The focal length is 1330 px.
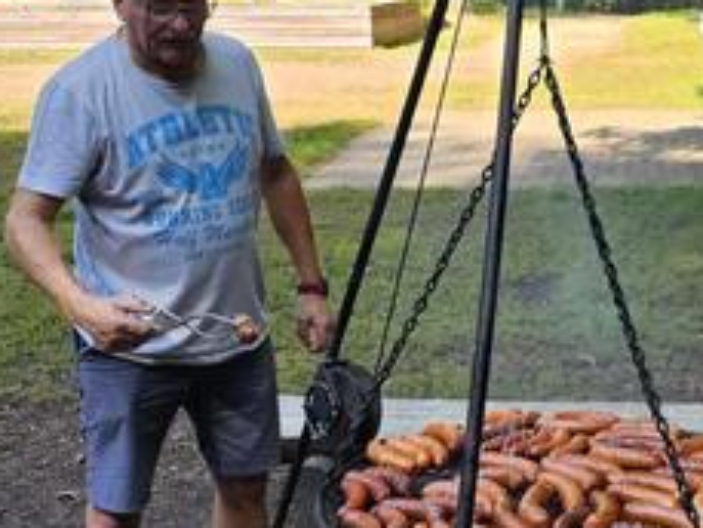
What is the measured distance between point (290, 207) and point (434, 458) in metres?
0.70

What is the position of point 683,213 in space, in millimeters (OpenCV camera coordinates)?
(2128, -321, 8375)

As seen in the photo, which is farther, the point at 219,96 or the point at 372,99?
the point at 372,99

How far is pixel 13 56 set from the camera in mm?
20736

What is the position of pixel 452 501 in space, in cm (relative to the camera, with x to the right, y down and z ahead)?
(21, 49, 277)

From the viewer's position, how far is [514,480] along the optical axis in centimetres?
290

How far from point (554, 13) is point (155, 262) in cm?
3059

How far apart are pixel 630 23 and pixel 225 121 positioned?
2605 centimetres

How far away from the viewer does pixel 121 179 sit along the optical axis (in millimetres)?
2862

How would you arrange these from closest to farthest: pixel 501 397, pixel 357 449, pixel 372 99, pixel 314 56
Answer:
pixel 357 449 → pixel 501 397 → pixel 372 99 → pixel 314 56

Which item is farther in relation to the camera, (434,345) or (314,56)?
(314,56)

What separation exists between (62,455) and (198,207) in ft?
7.33

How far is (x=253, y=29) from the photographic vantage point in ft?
71.2

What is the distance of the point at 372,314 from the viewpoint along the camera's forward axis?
21.1ft

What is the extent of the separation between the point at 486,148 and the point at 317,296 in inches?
320

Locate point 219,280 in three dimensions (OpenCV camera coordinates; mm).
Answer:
(-279, 35, 2983)

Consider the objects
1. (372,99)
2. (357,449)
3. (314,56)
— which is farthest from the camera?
(314,56)

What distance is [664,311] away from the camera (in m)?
6.23

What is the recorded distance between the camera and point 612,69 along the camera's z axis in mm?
18098

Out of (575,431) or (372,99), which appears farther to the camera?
(372,99)

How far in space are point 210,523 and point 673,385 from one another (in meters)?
1.98

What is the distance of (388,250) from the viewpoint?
25.3 ft

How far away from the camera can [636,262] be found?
722cm
